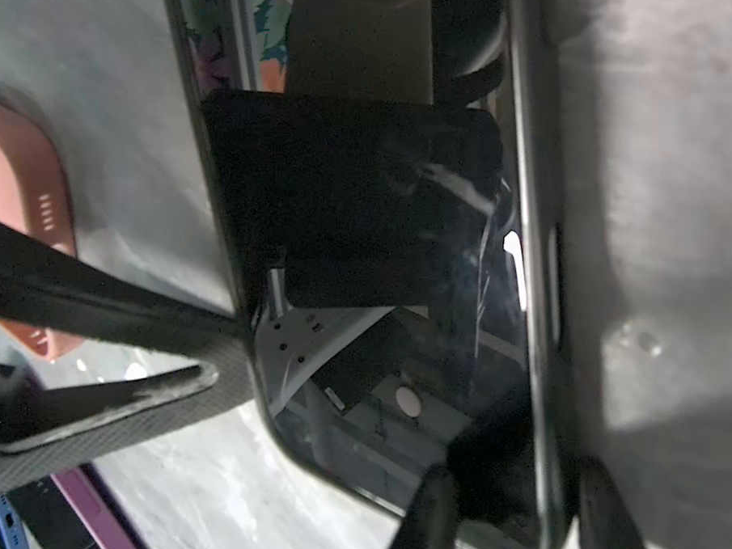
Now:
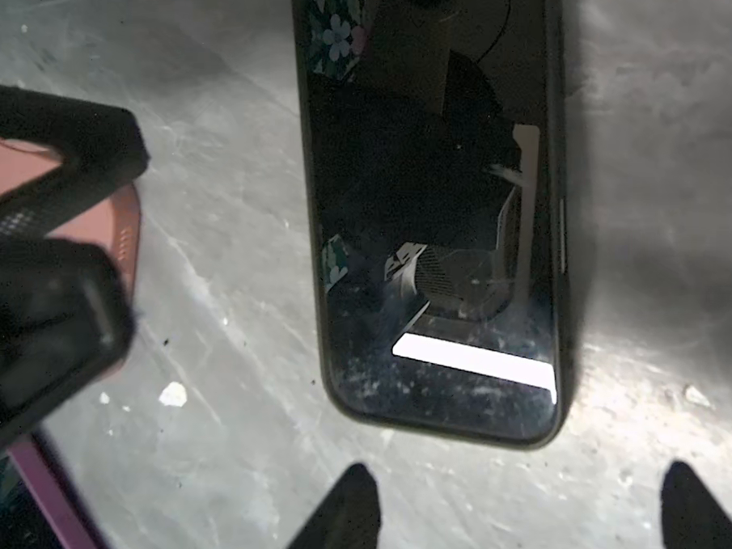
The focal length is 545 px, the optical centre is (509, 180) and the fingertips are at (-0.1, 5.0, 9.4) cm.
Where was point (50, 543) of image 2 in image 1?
[59, 494]
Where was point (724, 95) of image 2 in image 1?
out of view
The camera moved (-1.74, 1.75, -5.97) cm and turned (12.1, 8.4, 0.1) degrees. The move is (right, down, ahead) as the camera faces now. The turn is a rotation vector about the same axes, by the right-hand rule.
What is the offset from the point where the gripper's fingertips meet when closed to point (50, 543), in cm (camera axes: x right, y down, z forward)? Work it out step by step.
In image 1: (59, 494)
Lens distortion: small
Without the rotation = (59, 494) rotated by (-12.1, -8.4, -0.1) degrees = (-205, 751)
Shift in x = -205 - 50 = -255 px
Pixels from centre = -205 - 509 = -714 px
Depth = (focal length · move right - pixels from centre · move ahead) / shift = (545 · (-1.74) - (-714) · (-5.97)) / (-255) = (-948.3 - 4262.58) / (-255) = -5210.88 / (-255) = 20.4 cm
Right of the camera ≈ -17.3 cm
Down from the camera ≈ 12.8 cm
Offset = (right, down, depth) - fingertips = (-17.3, 12.8, 20.4) - (-0.1, 5.0, 9.4) = (-17.2, 7.8, 11.0) cm
Between the fingers? no
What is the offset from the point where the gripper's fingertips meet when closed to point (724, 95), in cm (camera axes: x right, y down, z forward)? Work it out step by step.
In image 1: out of view, so can't triangulate
Depth by eye ≈ 12.6 cm
Right of the camera = (x - centre x) · depth / focal length = (724 - 509) · 12.6 / 545 = 5.0 cm
Down from the camera = (y - centre y) · depth / focal length = (95 - 180) · 12.6 / 545 = -2.0 cm
Offset = (right, down, depth) - fingertips = (5.0, -2.0, 12.6) - (-0.1, 5.0, 9.4) = (5.1, -7.0, 3.2) cm
Between the fingers? no
